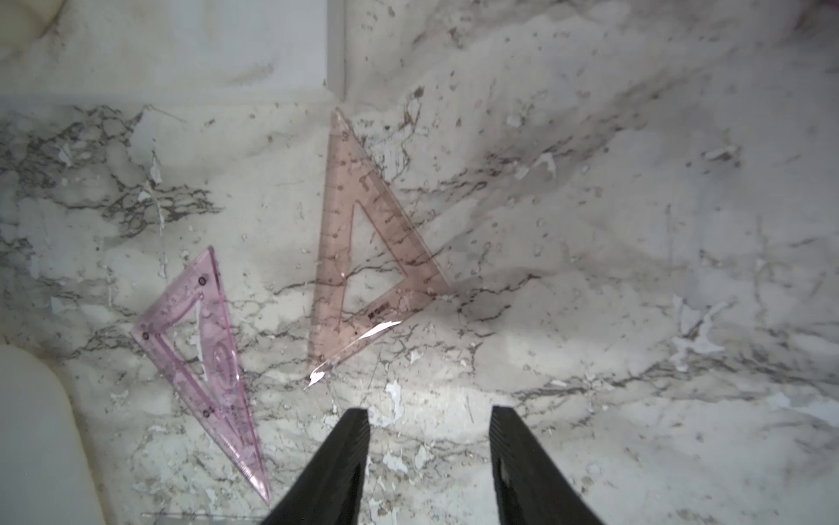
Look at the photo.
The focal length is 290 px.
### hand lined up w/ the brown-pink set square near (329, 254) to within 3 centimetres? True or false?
false

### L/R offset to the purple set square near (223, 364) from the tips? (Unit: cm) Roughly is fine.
left by 10 centimetres

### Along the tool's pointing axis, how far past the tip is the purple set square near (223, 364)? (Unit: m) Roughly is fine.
0.05 metres

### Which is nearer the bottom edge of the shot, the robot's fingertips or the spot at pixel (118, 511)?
the spot at pixel (118, 511)

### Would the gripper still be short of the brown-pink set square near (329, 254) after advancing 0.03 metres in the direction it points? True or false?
true

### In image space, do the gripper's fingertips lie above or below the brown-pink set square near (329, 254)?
below

